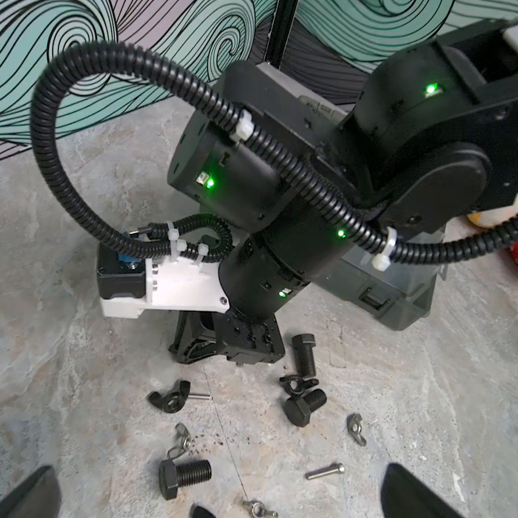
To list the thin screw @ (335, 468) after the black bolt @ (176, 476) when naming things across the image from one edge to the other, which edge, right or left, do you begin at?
left
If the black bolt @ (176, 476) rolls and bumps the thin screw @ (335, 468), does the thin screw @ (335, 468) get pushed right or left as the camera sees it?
right
